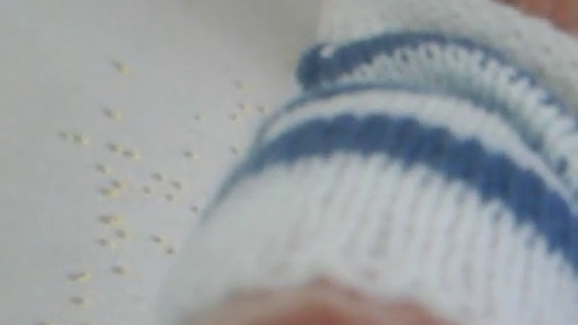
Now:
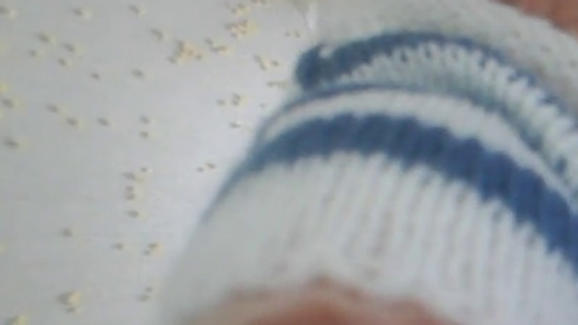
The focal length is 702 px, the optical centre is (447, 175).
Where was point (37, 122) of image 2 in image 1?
[142, 250]
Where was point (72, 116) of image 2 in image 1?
[171, 245]
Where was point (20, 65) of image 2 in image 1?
[136, 200]
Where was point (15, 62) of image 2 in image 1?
[132, 197]
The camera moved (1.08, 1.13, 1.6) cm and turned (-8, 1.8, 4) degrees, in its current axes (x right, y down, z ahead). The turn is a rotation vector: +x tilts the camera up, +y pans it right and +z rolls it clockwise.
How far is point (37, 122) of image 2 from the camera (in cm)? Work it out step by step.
Match in image 1: (142, 250)
Lens distortion: small
Corrected for the turn = (142, 250) rotated by (8, -1.8, -4) degrees = (120, 174)
Disparity in x = 120 - 37 = 83 px
Pixels from centre = 120 - 447 = -327 px
Depth = (focal length * move right - pixels from centre * move ahead) / disparity = (702 * 1.08 - (-327) * 1.6) / 83 = (758.16 - (-523.2)) / 83 = 1281.36 / 83 = 15.4 cm
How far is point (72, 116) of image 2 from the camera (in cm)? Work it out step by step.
Match in image 1: (171, 245)
Lens distortion: small
Corrected for the turn = (171, 245) rotated by (8, -1.8, -4) degrees = (149, 167)
Disparity in x = 149 - 72 = 77 px
Pixels from centre = 149 - 447 = -298 px
Depth = (focal length * move right - pixels from centre * move ahead) / disparity = (702 * 1.08 - (-298) * 1.6) / 77 = (758.16 - (-476.8)) / 77 = 1234.96 / 77 = 16.0 cm
